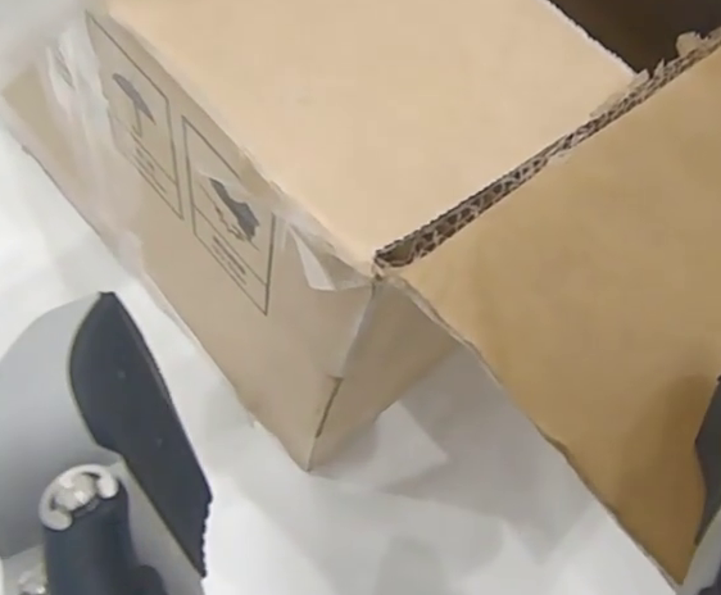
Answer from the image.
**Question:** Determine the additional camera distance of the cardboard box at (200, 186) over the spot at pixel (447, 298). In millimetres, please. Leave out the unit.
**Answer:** 38

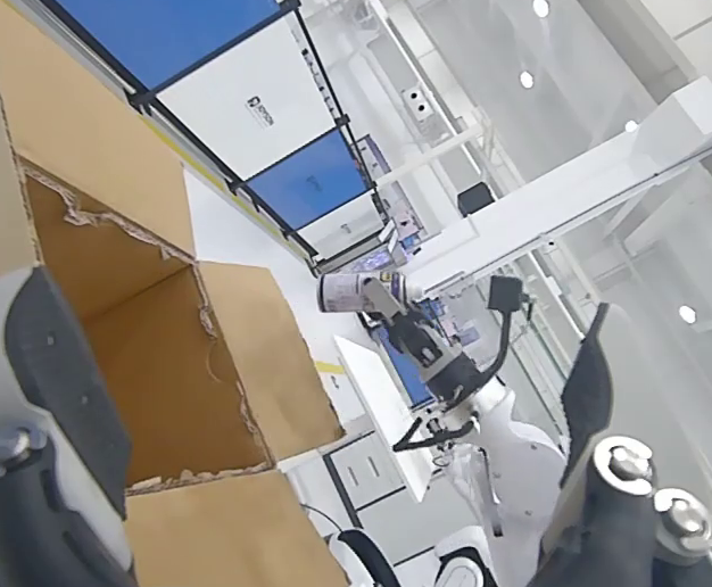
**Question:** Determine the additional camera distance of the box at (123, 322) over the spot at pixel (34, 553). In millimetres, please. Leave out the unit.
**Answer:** 491

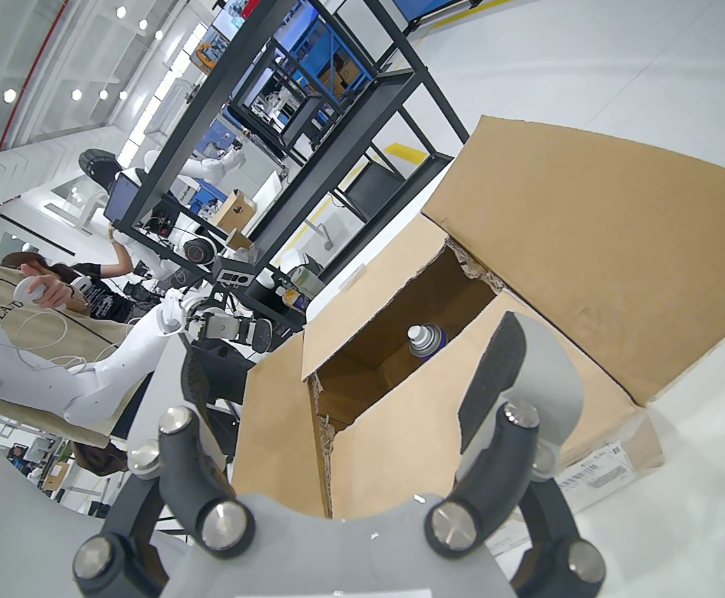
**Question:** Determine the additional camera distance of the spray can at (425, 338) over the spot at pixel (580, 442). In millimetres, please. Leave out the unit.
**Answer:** 156

